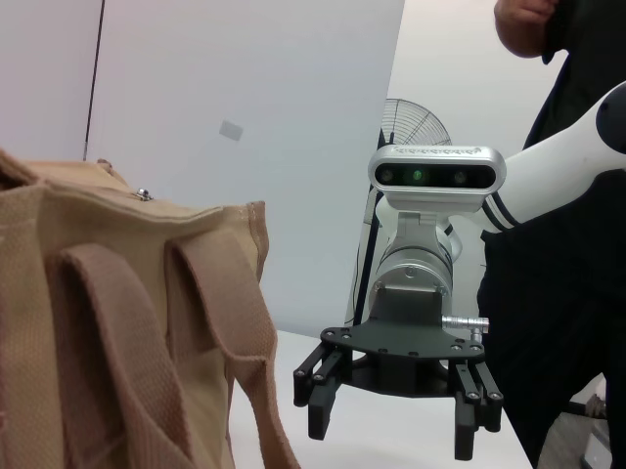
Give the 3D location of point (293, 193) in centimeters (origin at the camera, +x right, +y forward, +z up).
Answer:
(-1.8, 83.8, 6.1)

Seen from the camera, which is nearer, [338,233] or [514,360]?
[338,233]

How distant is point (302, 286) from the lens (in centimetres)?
85.6

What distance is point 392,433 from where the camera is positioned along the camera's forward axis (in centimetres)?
62.9

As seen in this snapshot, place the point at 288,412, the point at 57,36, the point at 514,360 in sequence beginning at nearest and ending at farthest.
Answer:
the point at 288,412 < the point at 57,36 < the point at 514,360

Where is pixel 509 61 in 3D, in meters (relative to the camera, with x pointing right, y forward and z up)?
(0.848, 2.518, 0.740)

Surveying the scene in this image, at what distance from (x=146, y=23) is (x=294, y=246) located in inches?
14.56

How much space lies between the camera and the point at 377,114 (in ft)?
2.655

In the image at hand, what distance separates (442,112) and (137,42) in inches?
76.46

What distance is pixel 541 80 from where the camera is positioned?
2526 mm

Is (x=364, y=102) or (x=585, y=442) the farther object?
(x=585, y=442)

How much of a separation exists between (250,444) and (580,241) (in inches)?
24.01

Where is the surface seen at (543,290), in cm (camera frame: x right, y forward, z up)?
(38.7, 98.1, -8.8)

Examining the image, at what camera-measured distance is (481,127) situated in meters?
2.571

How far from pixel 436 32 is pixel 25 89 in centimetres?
213.6

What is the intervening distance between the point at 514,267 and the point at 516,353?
15.3 centimetres

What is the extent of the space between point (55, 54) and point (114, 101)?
11.5 cm

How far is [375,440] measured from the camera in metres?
0.608

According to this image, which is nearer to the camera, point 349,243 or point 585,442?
point 349,243

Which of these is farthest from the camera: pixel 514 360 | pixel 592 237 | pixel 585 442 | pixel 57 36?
pixel 585 442

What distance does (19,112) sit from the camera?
69.2 centimetres

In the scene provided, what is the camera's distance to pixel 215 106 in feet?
2.730

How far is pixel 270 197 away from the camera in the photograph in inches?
33.16
